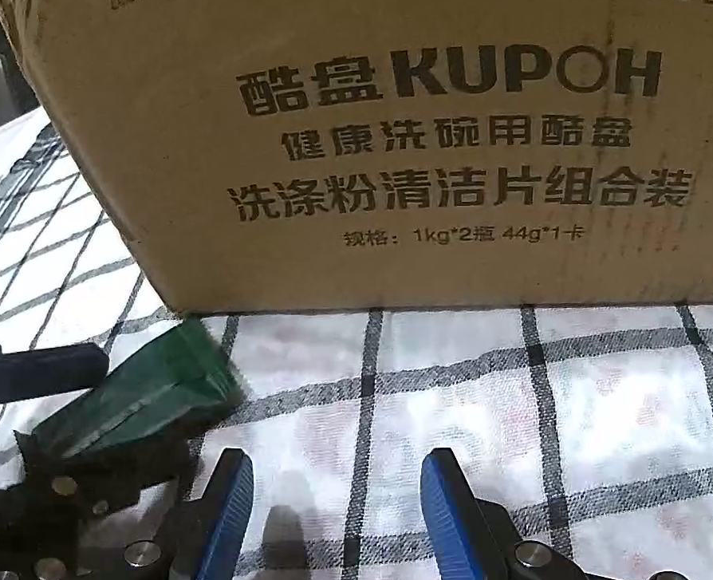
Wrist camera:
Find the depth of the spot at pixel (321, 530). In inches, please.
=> Around 5.0 in.
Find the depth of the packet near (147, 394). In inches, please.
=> Around 6.2 in.
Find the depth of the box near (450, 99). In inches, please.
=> Around 4.4 in.
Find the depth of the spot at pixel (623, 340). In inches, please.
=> Around 5.9 in.
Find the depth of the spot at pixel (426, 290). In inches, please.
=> Around 6.5 in.
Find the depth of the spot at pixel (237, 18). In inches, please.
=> Around 3.9 in.
